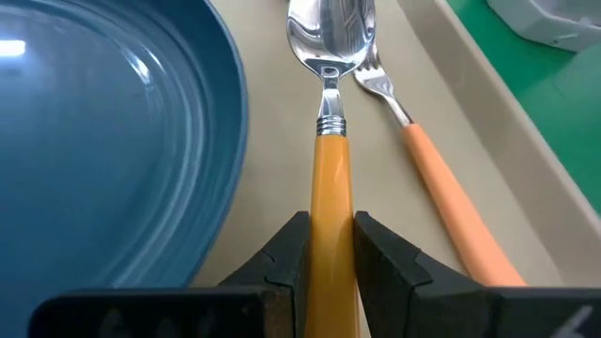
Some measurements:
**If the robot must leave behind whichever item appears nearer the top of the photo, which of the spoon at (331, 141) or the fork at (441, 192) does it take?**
the fork

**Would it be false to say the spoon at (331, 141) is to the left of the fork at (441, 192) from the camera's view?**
no

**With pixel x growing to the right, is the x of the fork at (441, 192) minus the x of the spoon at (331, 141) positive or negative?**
positive

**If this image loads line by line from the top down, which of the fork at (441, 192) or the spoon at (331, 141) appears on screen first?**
the spoon

